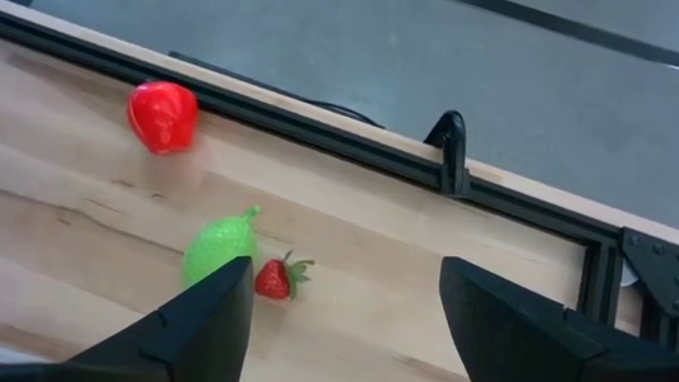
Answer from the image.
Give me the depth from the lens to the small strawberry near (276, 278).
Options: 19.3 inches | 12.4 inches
12.4 inches
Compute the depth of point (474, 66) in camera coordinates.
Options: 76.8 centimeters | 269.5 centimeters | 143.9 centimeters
143.9 centimeters
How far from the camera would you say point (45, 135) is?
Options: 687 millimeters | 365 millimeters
365 millimeters
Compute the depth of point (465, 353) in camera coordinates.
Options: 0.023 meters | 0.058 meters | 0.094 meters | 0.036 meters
0.094 meters
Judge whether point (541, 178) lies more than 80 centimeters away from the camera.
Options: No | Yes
Yes
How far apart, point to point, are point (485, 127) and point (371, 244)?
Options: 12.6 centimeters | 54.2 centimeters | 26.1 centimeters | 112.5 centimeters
112.5 centimeters
